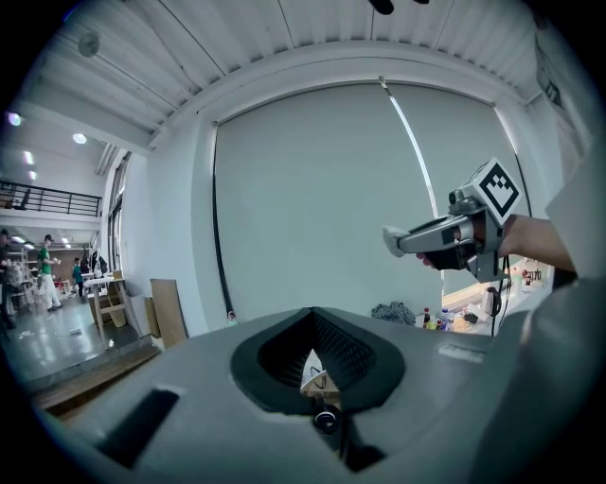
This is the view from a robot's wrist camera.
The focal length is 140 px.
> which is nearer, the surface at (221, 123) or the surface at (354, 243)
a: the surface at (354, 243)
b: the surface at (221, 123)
a
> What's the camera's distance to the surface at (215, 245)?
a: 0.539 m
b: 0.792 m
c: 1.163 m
c
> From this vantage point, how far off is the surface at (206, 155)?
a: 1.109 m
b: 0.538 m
a
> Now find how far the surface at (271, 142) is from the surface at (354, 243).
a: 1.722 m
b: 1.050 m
b
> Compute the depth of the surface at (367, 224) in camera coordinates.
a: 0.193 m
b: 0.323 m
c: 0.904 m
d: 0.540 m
c
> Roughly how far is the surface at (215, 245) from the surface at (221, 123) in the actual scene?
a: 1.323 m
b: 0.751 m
a
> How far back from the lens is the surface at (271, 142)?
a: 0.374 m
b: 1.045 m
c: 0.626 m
b
